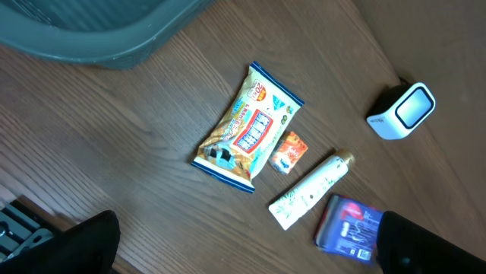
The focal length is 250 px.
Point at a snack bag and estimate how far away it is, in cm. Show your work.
Position in the image: (235, 151)
Edge pixels: (220, 180), (276, 80)
Size in pixels = √((276 − 220)² + (180 − 80)²) = 115 px
True size ≈ 21.6 cm
Depth = focal length × true size ÷ size in pixels = 250 × 21.6 ÷ 115 = 47.0 cm
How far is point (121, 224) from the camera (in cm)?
41.1
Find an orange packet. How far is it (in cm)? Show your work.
Position in the image: (291, 148)
Edge pixels: (275, 168), (298, 138)
Size in pixels = √((298 − 275)² + (168 − 138)²) = 38 px
True size ≈ 7.8 cm
Depth = focal length × true size ÷ size in pixels = 250 × 7.8 ÷ 38 = 51.3 cm
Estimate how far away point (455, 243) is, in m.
0.764
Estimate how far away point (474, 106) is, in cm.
56.5
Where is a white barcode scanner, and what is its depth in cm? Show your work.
Position in the image: (404, 106)
Edge pixels: (385, 92), (416, 126)
Size in pixels = √((416 − 385)² + (126 − 92)²) = 46 px
True size ≈ 10.8 cm
Depth = focal length × true size ÷ size in pixels = 250 × 10.8 ÷ 46 = 58.7 cm
